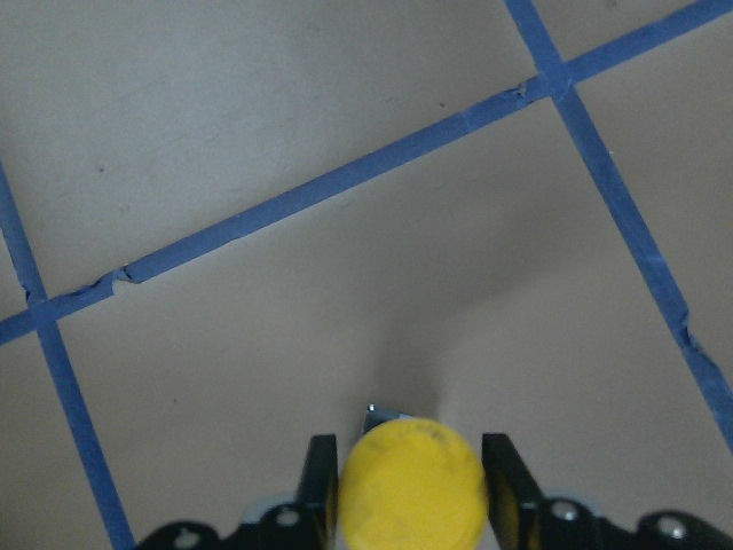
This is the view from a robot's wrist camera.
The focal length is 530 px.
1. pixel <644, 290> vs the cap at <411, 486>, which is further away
pixel <644, 290>
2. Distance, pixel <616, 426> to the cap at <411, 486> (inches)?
3.8
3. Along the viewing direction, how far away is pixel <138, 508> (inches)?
8.7
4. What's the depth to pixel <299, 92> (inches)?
9.0
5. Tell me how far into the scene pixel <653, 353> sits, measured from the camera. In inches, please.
8.0
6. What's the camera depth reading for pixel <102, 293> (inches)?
9.1
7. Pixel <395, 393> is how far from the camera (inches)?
8.4
